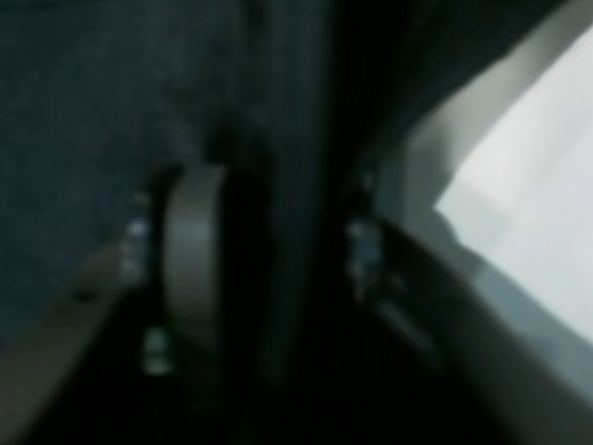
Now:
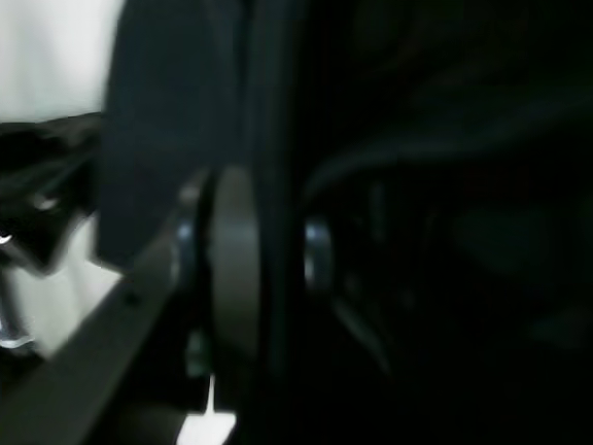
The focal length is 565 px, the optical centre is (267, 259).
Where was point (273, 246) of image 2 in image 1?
on the gripper
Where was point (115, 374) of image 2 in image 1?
on the gripper
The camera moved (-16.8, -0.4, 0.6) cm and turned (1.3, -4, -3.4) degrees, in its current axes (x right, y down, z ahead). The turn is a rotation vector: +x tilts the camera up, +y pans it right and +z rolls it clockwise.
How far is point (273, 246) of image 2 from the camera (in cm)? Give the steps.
Match in image 1: it moves with the camera, so can't triangulate
Estimated depth: about 9.7 cm
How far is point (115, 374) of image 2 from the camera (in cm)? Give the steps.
Match in image 1: it moves with the camera, so can't triangulate
Estimated depth: about 6.9 cm
